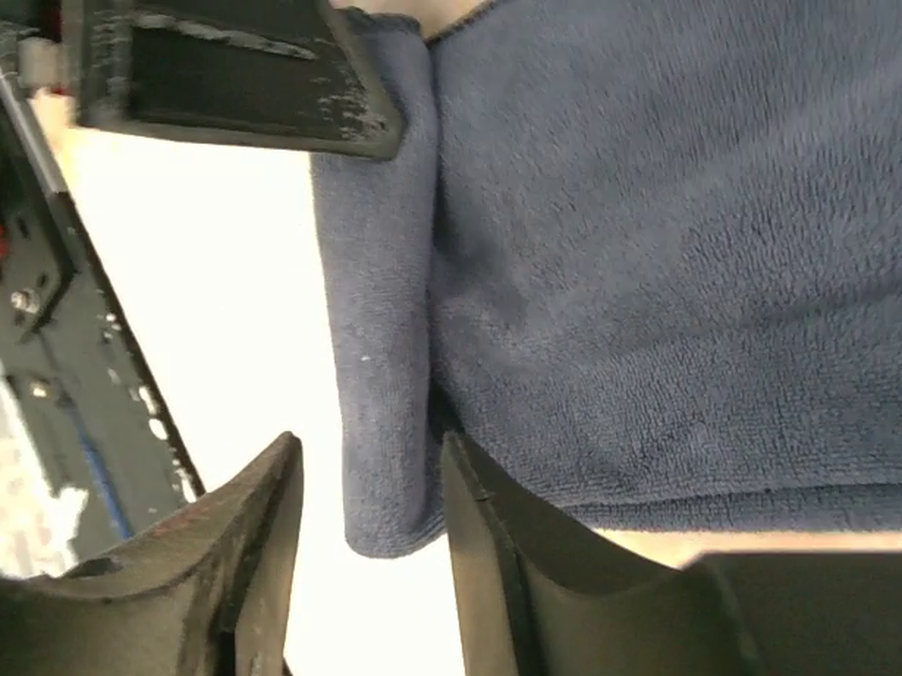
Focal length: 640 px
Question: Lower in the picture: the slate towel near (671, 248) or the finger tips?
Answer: The finger tips.

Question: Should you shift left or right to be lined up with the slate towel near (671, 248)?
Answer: Right.

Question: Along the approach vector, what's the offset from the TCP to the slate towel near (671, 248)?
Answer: Approximately 0.048 metres.

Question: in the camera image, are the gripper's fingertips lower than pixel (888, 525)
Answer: No.

